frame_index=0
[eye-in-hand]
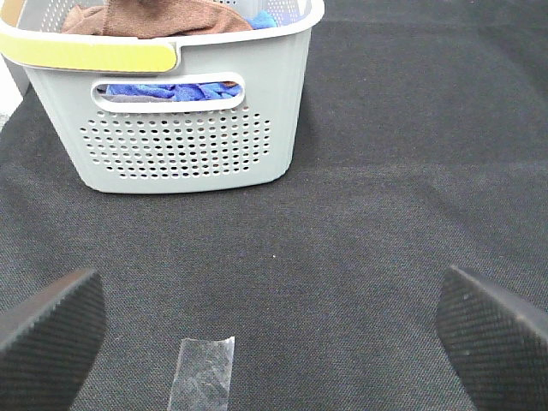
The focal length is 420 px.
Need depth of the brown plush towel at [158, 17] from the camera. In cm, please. 48.6
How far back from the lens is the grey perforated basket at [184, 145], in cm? 40.1
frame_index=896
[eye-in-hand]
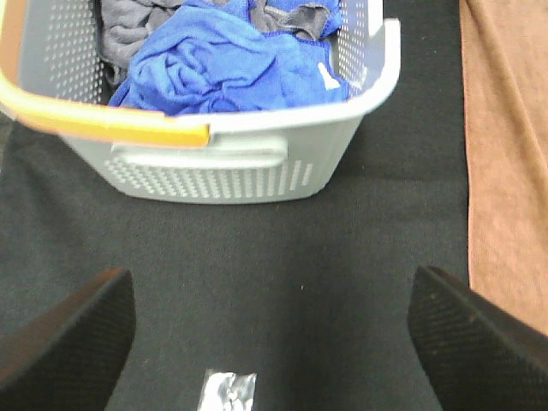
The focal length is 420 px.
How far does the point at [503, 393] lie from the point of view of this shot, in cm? 7.8
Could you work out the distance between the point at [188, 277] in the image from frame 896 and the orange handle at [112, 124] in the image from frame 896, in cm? 20.3
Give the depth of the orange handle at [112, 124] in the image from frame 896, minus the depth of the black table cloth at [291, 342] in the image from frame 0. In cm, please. -10.7
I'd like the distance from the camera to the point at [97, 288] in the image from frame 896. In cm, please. 10.1
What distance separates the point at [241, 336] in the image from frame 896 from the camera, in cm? 39.2
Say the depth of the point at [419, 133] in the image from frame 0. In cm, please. 53.9
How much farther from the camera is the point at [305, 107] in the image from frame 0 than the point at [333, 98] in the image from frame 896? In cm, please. 17.4
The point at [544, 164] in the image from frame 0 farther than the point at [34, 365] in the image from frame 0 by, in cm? 42.2
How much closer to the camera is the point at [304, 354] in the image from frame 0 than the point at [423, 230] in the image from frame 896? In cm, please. 7.8
